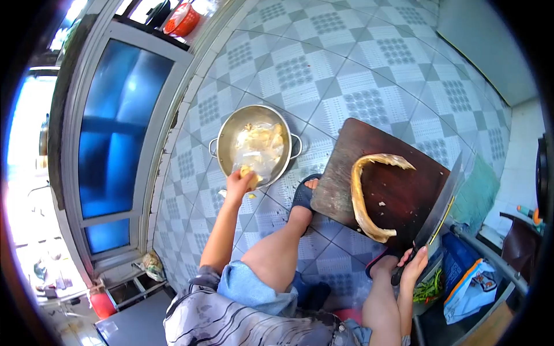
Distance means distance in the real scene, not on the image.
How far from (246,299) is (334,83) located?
2.182 ft

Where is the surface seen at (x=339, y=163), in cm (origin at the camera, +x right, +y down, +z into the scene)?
(14.5, -3.5, 42.0)

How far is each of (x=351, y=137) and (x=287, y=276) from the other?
34.2 cm

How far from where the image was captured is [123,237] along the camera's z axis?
90.5 centimetres

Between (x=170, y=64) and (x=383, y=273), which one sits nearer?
(x=383, y=273)

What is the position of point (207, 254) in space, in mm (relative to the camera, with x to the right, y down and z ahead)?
(-180, 190, 389)

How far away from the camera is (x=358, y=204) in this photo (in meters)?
0.35

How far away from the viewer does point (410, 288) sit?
0.27 metres

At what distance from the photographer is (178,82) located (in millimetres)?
671

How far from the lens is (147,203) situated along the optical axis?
2.956ft

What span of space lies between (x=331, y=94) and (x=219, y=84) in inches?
20.59

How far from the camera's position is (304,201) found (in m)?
0.58

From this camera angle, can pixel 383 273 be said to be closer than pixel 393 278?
No

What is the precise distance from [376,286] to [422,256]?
16.9 cm

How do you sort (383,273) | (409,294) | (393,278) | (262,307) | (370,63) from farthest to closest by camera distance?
1. (370,63)
2. (383,273)
3. (393,278)
4. (409,294)
5. (262,307)

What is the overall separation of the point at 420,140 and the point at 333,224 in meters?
0.44

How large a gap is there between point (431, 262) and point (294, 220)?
59.1 centimetres

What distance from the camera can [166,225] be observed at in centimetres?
97.1

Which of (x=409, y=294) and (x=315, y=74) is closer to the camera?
(x=409, y=294)

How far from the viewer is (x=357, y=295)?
0.55 meters

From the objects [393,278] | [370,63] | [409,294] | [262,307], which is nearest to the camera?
[262,307]

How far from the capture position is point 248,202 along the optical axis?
714mm

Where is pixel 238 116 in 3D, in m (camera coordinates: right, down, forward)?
(-0.158, -0.234, 0.629)
